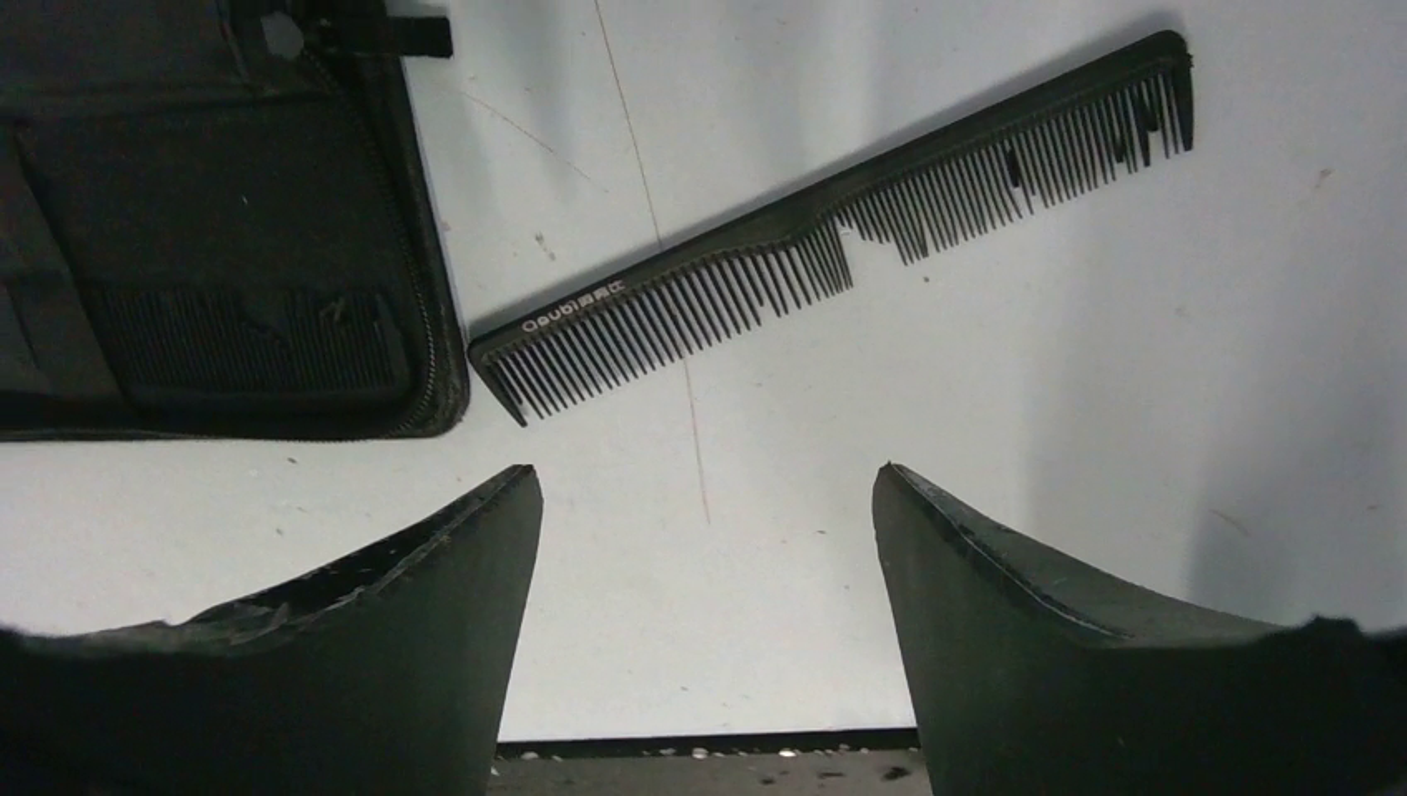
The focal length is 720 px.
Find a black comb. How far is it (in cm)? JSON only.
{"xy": [1082, 128], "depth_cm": 16.0}
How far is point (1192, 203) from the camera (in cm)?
16.4
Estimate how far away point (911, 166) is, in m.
0.167
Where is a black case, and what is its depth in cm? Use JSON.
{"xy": [226, 302], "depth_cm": 19.0}
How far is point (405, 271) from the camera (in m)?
0.180
